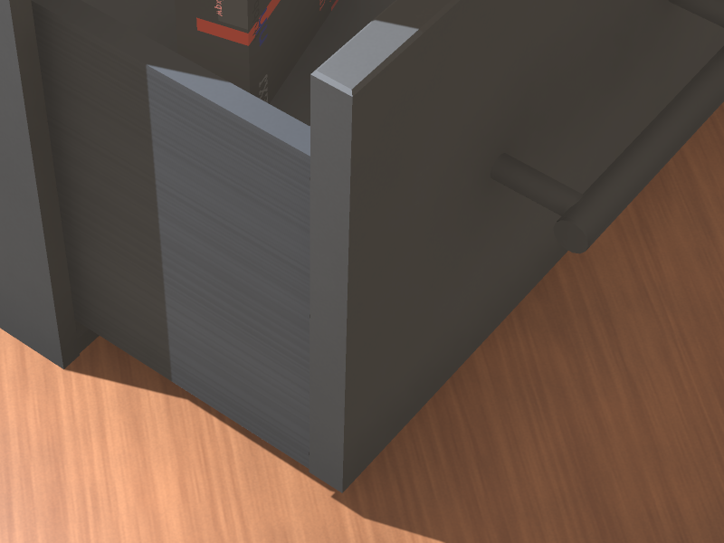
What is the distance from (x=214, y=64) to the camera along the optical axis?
0.636m

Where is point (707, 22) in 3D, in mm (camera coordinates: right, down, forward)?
(111, -80, 628)

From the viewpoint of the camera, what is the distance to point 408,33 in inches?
17.91

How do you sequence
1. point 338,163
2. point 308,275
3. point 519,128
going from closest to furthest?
point 338,163, point 308,275, point 519,128

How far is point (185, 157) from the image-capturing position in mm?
505

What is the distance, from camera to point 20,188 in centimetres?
54.4

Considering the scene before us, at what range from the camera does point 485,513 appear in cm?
56.6

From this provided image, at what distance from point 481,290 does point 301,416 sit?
0.067m

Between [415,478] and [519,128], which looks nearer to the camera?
[519,128]

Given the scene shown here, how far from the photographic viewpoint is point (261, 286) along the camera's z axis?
1.708ft

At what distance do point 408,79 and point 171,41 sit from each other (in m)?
0.235

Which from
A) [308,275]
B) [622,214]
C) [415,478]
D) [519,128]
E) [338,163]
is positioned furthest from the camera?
[622,214]

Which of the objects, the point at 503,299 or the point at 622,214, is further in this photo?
the point at 622,214

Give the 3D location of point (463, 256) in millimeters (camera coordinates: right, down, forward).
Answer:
(28, -4, 548)

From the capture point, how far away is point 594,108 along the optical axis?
1.897 feet

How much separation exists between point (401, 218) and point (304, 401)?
72 mm

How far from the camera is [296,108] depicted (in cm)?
66.1

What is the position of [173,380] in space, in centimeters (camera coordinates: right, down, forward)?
(-5.6, 3.3, 58.5)

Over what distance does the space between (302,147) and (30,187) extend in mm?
103

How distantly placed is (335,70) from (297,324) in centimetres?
9.7

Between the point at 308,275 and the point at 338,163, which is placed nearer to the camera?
the point at 338,163

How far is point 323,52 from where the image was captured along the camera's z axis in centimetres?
68.0

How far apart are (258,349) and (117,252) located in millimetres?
52
